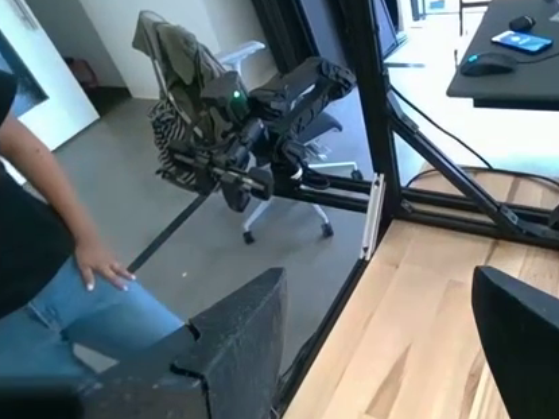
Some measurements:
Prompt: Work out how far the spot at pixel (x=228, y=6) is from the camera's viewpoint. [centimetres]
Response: 320.0 cm

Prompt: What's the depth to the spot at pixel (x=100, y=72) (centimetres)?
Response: 417.8 cm

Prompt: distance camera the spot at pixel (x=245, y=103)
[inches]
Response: 31.4 in

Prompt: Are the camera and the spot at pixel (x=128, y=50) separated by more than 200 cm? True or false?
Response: True

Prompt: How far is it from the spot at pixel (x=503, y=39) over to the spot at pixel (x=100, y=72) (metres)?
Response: 3.869 m

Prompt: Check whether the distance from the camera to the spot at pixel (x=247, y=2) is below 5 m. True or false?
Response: True

